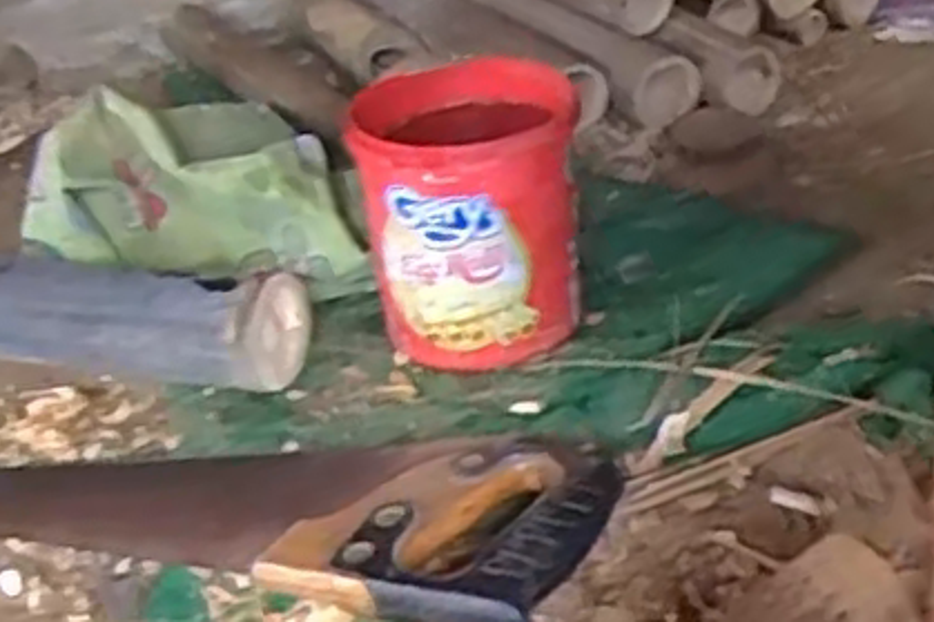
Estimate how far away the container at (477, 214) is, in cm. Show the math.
Edge pixels: (464, 58), (464, 371)
Physical size ≈ 20.3 cm
Size in the image = 371 − 58 = 313 px
Focal length ≈ 1280 px
Depth = focal length × physical size / size in the image = 1280 × 20.3 / 313 = 83.0 cm
